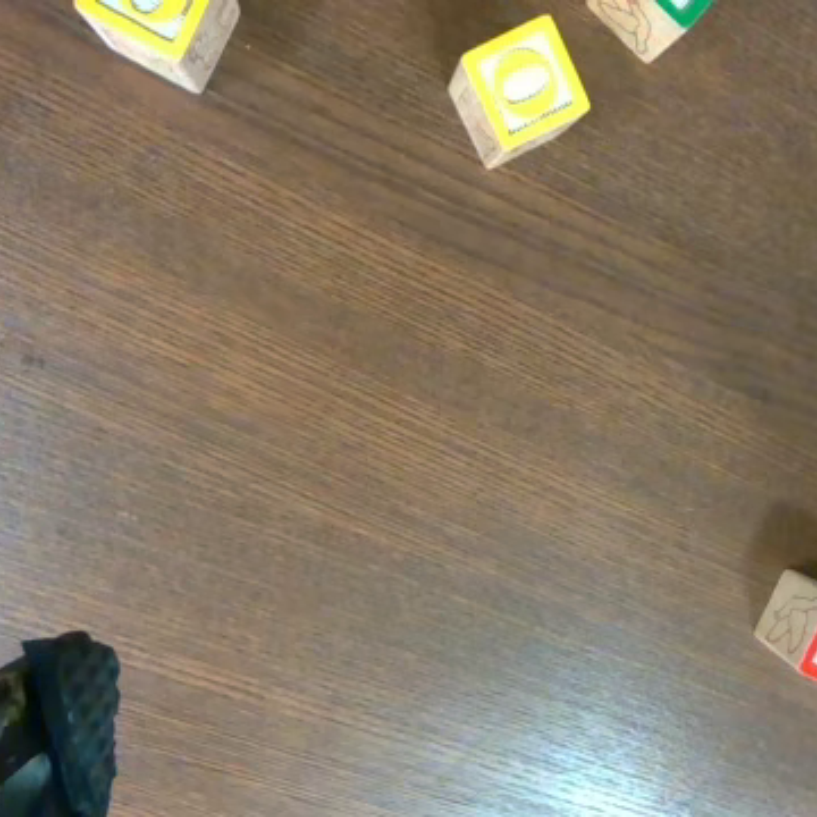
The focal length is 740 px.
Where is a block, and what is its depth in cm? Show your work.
Pixel: (518, 94)
Endpoints: (462, 119), (573, 63)
Size in the image = √((573 − 462)² + (119 − 63)²) = 124 px
True size ≈ 3.9 cm
Depth = focal length × true size / size in the image = 740 × 3.9 / 124 = 23.3 cm
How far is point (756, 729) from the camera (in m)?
0.288
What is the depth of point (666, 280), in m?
0.263
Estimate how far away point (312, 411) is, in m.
0.247
